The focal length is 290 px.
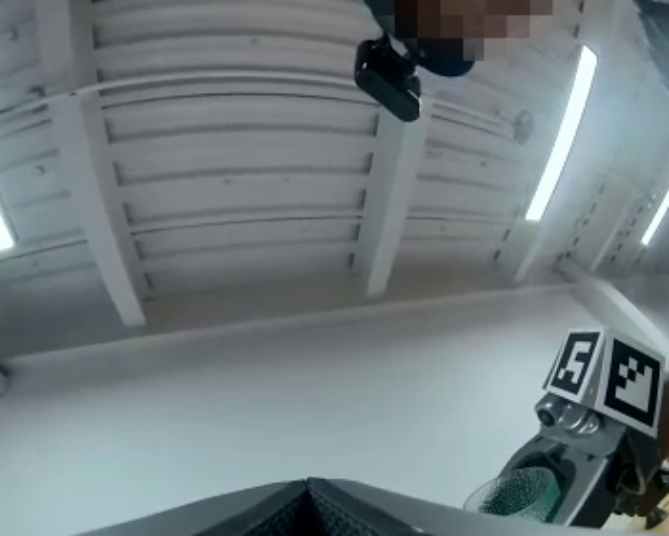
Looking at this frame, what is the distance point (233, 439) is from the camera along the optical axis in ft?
3.875

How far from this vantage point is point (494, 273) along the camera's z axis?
2643 mm

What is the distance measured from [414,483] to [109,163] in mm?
2220

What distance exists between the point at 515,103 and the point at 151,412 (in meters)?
3.120

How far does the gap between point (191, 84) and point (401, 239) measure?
5.437 feet

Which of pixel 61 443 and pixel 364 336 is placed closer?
pixel 61 443

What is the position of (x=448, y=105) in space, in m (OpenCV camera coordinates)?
(0.732, -1.054, 1.749)

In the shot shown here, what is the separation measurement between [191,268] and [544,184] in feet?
7.375

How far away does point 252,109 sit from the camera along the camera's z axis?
1406mm

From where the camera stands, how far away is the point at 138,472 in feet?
3.086

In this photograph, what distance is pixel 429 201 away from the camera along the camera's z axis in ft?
6.864

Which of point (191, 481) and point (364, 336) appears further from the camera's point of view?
point (364, 336)

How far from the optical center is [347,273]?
7.146 ft

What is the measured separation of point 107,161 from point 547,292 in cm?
385.4

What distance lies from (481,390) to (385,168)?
1461mm

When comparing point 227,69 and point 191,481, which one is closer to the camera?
point 191,481

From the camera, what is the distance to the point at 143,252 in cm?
153.0

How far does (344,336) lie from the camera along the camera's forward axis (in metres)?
1.876

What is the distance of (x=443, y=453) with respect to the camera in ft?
4.116

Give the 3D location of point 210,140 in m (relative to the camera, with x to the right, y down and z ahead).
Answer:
(-0.623, -0.686, 1.401)

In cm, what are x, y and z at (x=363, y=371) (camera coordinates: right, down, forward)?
(18.1, 61.5, 165.2)
